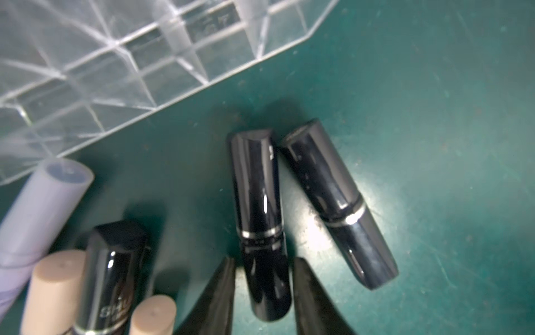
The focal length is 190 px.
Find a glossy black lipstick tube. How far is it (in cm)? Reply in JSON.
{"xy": [256, 185], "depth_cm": 7.0}
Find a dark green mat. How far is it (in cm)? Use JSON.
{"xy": [434, 145], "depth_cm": 9.2}
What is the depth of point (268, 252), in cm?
7.5
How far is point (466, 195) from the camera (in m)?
0.10
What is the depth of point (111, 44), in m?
0.07
